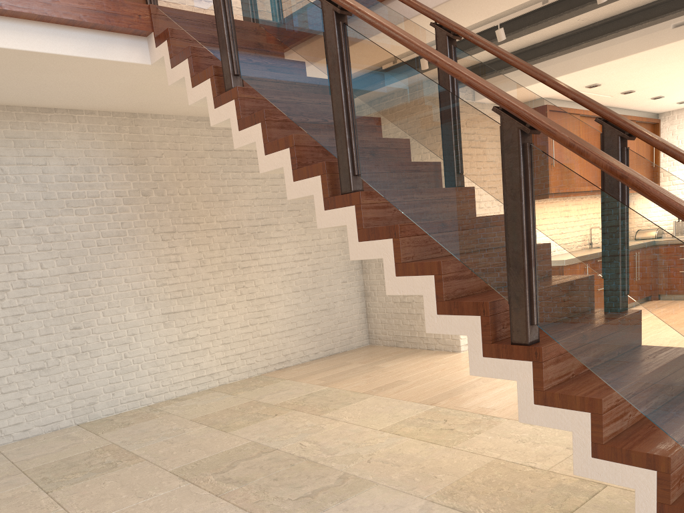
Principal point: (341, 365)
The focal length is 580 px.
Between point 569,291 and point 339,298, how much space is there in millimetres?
5383

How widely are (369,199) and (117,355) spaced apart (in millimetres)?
3662

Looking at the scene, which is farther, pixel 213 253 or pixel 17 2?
pixel 213 253

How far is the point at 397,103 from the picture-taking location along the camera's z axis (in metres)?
2.77

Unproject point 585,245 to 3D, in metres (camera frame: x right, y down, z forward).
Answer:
(0.94, -0.46, 2.25)

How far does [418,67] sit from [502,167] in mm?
1704

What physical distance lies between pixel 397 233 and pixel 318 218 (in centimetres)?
61

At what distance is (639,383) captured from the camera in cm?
221

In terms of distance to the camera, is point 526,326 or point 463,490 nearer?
point 526,326

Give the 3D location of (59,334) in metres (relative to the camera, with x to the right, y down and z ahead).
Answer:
(-2.61, -0.28, 5.38)

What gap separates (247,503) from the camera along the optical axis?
341 cm

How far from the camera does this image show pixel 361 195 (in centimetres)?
302

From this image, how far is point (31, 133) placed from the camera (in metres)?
5.09

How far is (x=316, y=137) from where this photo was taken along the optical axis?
3237 millimetres

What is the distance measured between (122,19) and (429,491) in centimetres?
380

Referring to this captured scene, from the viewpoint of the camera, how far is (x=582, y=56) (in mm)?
5679

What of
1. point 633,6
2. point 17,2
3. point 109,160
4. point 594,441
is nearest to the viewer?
point 594,441

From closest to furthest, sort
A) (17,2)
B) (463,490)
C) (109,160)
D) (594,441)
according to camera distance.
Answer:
(594,441), (463,490), (17,2), (109,160)

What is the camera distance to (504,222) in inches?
97.0

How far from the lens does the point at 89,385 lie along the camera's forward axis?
560cm

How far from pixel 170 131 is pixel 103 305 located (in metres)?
1.91

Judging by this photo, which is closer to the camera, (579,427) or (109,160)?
(579,427)

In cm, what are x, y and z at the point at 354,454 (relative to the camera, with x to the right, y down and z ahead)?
(9, 62, 401)
